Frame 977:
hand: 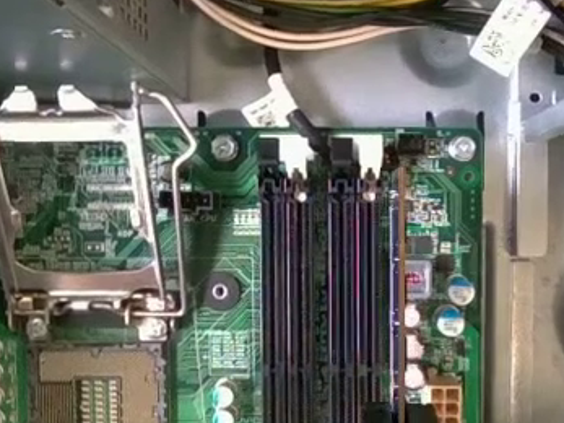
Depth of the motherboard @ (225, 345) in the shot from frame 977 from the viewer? 7.8 inches
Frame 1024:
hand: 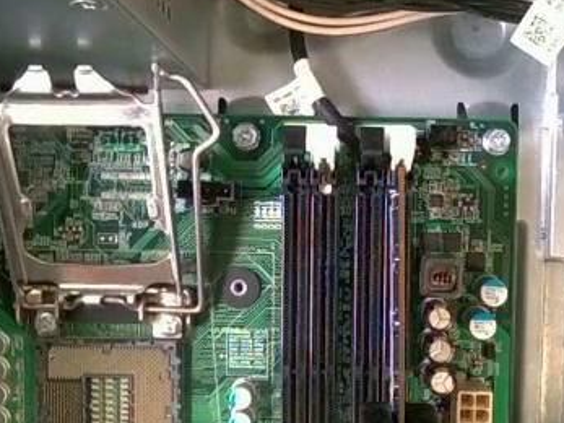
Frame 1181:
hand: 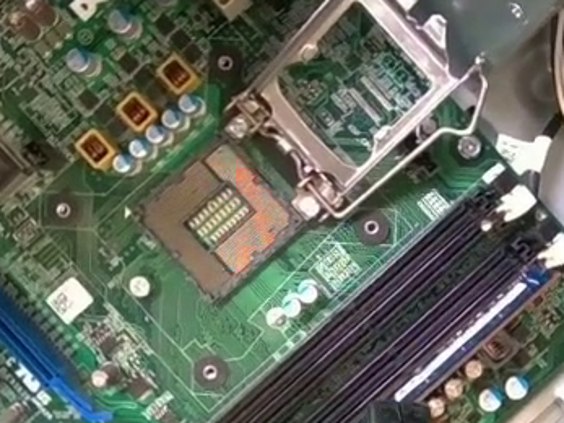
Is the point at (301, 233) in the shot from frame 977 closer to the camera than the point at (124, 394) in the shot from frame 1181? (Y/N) Y
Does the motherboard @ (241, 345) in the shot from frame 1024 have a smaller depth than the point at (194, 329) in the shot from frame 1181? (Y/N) Y
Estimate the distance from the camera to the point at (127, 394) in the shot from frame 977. 7.8 inches
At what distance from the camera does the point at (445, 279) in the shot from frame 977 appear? 7.4 inches
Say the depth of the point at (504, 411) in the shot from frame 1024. 7.1 inches
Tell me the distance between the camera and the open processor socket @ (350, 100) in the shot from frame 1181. 8.7 inches
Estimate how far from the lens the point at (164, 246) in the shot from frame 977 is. 7.7 inches
